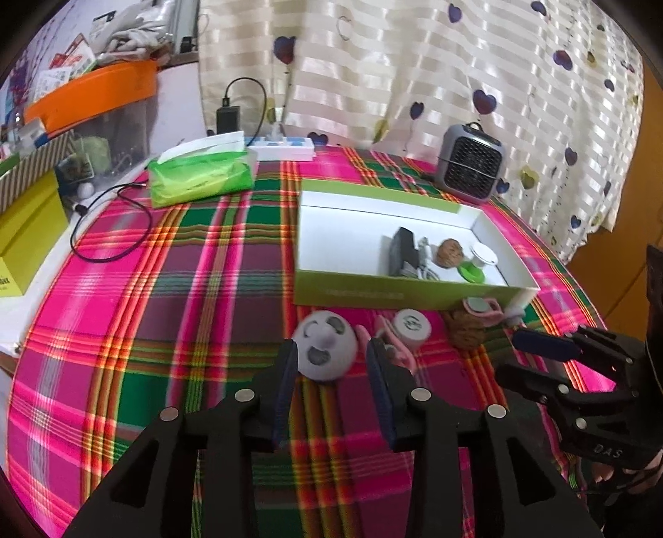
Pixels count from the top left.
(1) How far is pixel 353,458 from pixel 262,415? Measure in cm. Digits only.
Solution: 8.1
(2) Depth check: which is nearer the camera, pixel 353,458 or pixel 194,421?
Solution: pixel 194,421
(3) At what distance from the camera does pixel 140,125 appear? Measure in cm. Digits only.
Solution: 34.1
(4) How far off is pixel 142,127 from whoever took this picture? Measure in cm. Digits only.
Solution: 35.1
